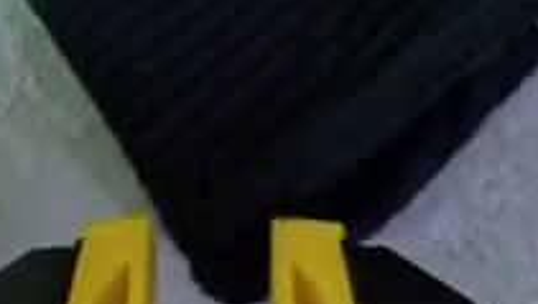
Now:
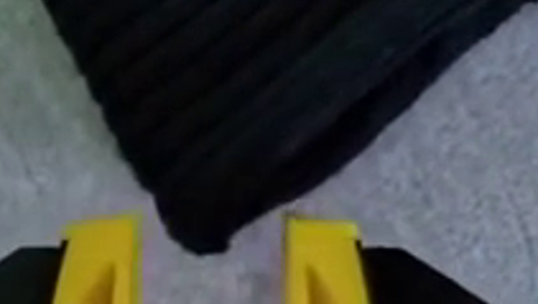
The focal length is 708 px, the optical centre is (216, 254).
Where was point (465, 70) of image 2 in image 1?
[501, 128]
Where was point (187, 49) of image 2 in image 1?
[225, 127]
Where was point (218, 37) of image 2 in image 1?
[253, 112]
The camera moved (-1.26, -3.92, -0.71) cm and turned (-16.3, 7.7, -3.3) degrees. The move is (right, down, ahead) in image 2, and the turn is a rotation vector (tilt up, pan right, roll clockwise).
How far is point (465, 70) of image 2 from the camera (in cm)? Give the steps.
Same point in image 1: (501, 128)
Lens distortion: too large to triangulate
Estimated depth ≈ 22.0 cm
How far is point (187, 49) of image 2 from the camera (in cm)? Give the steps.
Same point in image 1: (225, 127)
Lens distortion: small
Without the rotation = (225, 127) rotated by (16.3, -7.7, 3.3) degrees = (139, -103)
Disparity in y = -103 - 49 = -152 px
Pixels from centre = -103 - 254 = -357 px
Depth = (focal length · move down - pixels from centre · move ahead) / disparity = (708 · (-3.92) - (-357) · (-0.71)) / (-152) = (-2775.36 - 253.47) / (-152) = -3028.83 / (-152) = 19.9 cm
